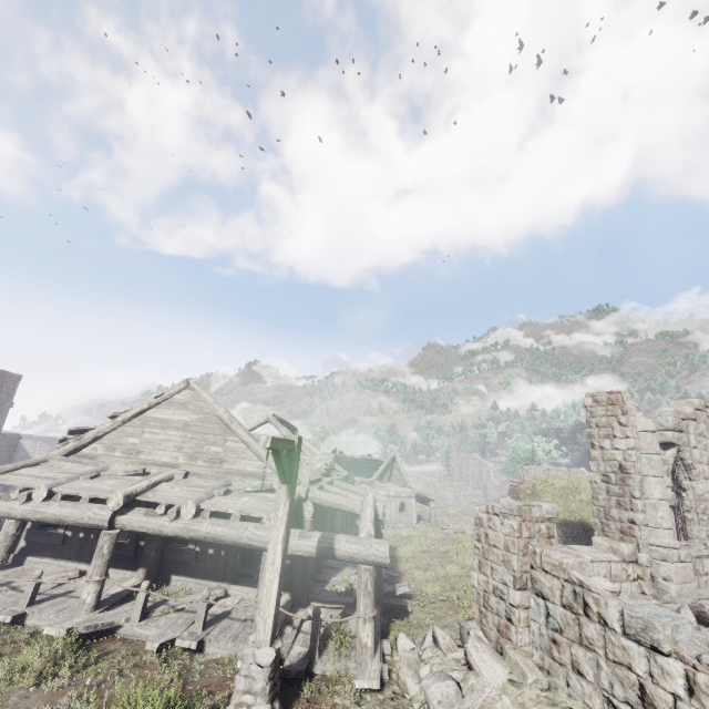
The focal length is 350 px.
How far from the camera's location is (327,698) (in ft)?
22.6

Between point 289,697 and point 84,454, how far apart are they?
10252 mm

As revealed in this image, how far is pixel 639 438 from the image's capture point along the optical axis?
1032cm

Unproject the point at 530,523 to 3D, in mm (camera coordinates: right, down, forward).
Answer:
(3933, 3785, 7941)

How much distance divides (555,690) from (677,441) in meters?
9.26

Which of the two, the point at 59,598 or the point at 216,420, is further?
the point at 216,420

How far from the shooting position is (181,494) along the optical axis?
997cm

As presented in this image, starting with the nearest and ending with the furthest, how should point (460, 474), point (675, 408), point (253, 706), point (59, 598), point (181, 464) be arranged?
1. point (253, 706)
2. point (59, 598)
3. point (181, 464)
4. point (675, 408)
5. point (460, 474)

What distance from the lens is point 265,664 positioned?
592cm

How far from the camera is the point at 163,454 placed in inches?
472

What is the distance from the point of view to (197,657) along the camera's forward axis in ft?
25.2

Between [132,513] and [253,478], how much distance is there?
3381 mm

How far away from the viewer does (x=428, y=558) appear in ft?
49.3

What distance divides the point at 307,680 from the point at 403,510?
28.4 meters

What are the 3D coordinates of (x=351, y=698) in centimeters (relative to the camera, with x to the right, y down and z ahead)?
(-5, 667, 687)

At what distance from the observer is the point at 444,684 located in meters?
6.59

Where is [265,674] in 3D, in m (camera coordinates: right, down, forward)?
(-1.48, 5.32, 5.90)

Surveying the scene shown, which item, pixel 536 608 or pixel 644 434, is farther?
pixel 644 434

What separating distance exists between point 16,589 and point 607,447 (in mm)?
16864

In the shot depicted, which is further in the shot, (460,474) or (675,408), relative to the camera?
(460,474)

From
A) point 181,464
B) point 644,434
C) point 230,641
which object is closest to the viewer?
point 230,641

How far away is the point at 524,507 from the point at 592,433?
5.07 m

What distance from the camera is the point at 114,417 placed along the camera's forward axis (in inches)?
486
